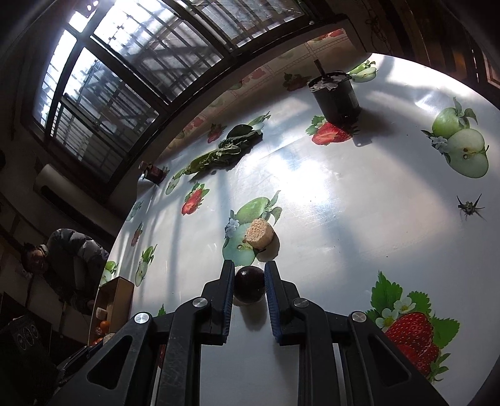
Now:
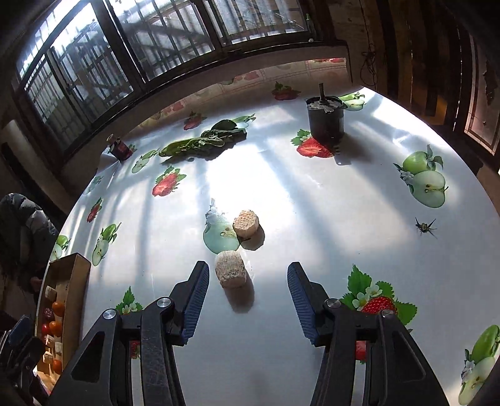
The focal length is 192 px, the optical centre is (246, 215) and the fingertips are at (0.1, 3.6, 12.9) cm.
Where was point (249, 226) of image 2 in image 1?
[260, 236]
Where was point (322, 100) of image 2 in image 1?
[324, 78]
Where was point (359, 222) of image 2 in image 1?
[386, 214]
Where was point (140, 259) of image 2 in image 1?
[171, 278]
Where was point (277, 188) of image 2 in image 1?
[293, 187]
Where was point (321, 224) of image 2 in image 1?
[341, 222]
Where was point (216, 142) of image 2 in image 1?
[232, 151]
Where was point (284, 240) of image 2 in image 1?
[299, 247]
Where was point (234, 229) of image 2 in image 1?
[247, 241]
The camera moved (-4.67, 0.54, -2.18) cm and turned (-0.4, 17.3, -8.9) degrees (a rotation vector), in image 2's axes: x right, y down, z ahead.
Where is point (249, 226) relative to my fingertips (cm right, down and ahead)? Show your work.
Same point in image 1: (260, 236)
Lens distortion: small
Without the rotation = (260, 236) rotated by (0.4, -17.3, 8.9) degrees = (198, 233)
Parallax in x = 198 − 249 = -51 px
Pixels from centre = 198 − 246 = -48 px
Depth = (focal length × move right − pixels from centre × move ahead) / parallax = (192 × (-4.67) − (-48) × (-2.18)) / (-51) = (-896.64 − 104.64) / (-51) = -1001.28 / (-51) = 19.6 cm
Right of the camera = (x − centre x) × depth / focal length = (249 − 246) × 19.6 / 192 = 0.3 cm
Down from the camera = (y − centre y) × depth / focal length = (226 − 215) × 19.6 / 192 = 1.1 cm
From the fingertips = (right, down, depth) − fingertips = (0.3, 1.1, 19.6) − (0.1, 3.6, 12.9) = (0.2, -2.5, 6.7) cm
Between the fingers? no
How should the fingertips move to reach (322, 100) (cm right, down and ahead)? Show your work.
Same point in image 1: (324, 78)
Lens distortion: too large to triangulate
Estimated depth ≈ 24.1 cm
Right of the camera ≈ 11.6 cm
Down from the camera ≈ -17.9 cm
From the fingertips = (right, down, depth) − fingertips = (11.6, -17.9, 24.1) − (0.1, 3.6, 12.9) = (11.5, -21.5, 11.2) cm
Between the fingers? no
